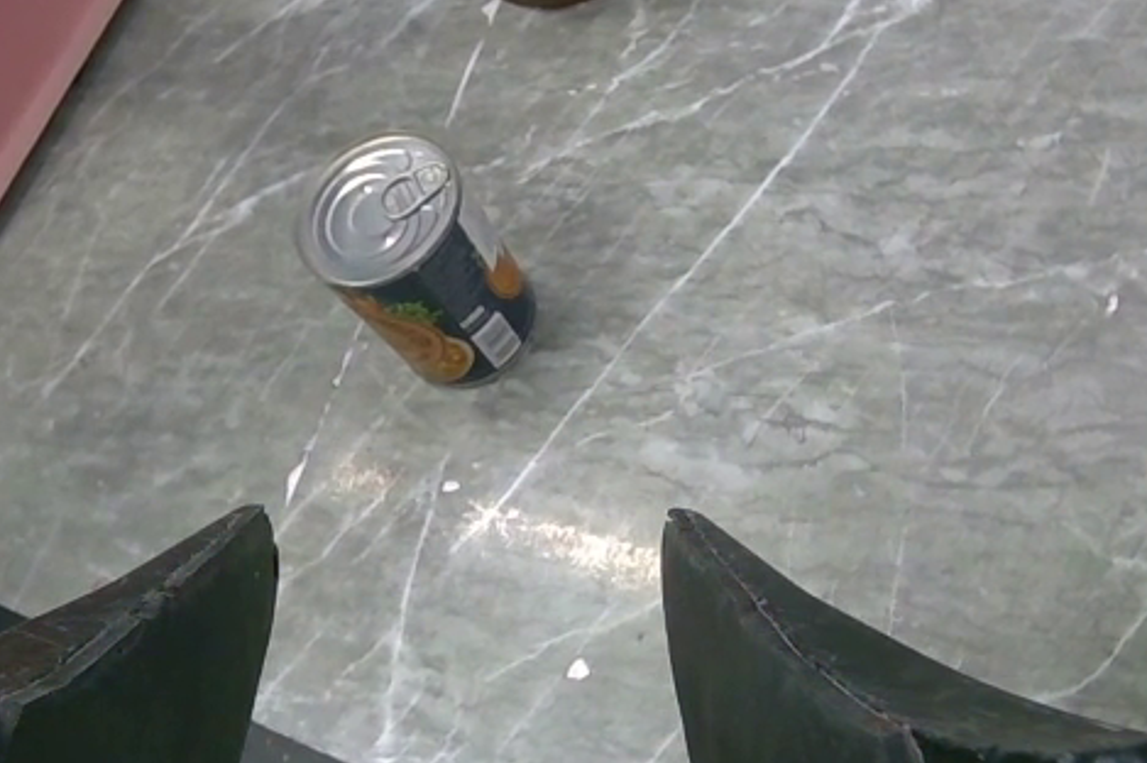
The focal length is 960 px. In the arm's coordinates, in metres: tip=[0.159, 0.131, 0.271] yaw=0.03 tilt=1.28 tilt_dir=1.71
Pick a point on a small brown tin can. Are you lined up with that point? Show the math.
Small brown tin can: pixel (419, 294)
Spot straight below the gripper: (726, 703)
Error right in the picture ≈ -0.097 m
Error up in the picture ≈ 0.155 m
Picture right, in the arm's axes = (cos(yaw), sin(yaw)) = (cos(0.03), sin(0.03)) = (1.000, 0.030)
Picture up, in the arm's axes = (-sin(yaw), cos(yaw)) = (-0.030, 1.000)
Move = error right × picture right + error up × picture up = -0.097 × (1.000, 0.030) + 0.155 × (-0.030, 1.000) = (-0.102, 0.152) m
New position = tip + move = (0.159, 0.131) + (-0.102, 0.152) = (0.057, 0.283) m
Distance to move = √((-0.102)² + 0.152²) = 0.183 m
Lined up (within 0.02 m)? 0.183 ≥ 0.02, so no
